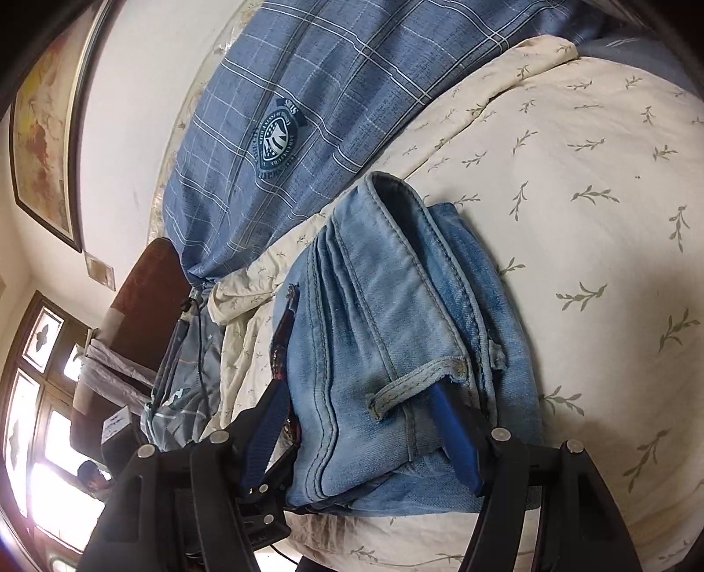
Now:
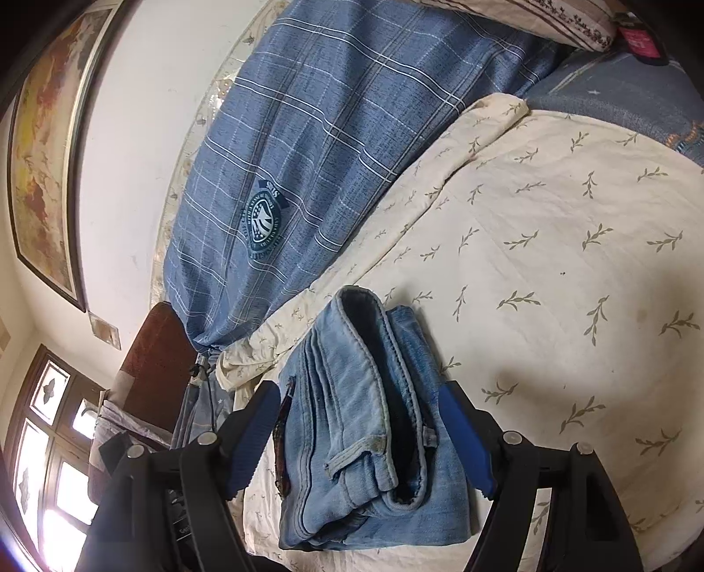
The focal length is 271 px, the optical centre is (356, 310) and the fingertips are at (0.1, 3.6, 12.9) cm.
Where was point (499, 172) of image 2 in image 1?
[553, 92]
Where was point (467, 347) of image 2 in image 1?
[531, 247]
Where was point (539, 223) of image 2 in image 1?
[603, 133]
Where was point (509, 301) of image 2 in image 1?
[584, 194]
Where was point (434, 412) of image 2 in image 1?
[499, 322]
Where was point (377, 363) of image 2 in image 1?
[421, 261]
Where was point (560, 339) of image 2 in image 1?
[645, 241]
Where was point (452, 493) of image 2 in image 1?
[529, 433]
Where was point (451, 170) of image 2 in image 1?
[496, 91]
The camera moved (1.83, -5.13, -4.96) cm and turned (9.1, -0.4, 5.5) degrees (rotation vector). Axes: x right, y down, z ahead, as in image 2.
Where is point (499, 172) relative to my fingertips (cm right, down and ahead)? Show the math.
Match in image 1: (553, 92)
Lens distortion: too large to triangulate
Depth ≈ 20.4 cm
Right of the camera ≈ 13.4 cm
Down from the camera ≈ -12.9 cm
From the fingertips = (right, down, depth) - fingertips = (13.4, -12.9, 20.4) - (0.1, 3.6, 12.9) = (13.3, -16.5, 7.5) cm
Between the fingers? no
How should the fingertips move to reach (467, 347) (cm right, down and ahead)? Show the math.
Match in image 1: (531, 247)
Lens distortion: too large to triangulate
Depth ≈ 17.8 cm
Right of the camera ≈ 7.7 cm
Down from the camera ≈ 2.6 cm
From the fingertips = (right, down, depth) - fingertips = (7.7, 2.6, 17.8) - (0.1, 3.6, 12.9) = (7.6, -1.0, 4.9) cm
Between the fingers? no
